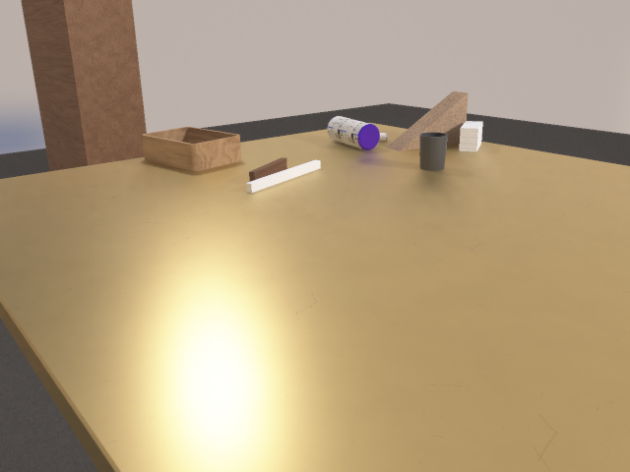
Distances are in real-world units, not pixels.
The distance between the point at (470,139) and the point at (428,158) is 188 millimeters.
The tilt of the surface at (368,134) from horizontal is 89 deg.
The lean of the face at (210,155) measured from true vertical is 0 deg.
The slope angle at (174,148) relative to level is 90 deg.
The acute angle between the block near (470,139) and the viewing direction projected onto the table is 20 deg.
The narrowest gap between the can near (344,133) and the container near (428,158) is 163 millimeters.
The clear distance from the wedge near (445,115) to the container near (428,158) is 131 millimeters.
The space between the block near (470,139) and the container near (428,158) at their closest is 138 millimeters.
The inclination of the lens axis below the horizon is 20 deg.
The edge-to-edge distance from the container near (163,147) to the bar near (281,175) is 153 millimeters.
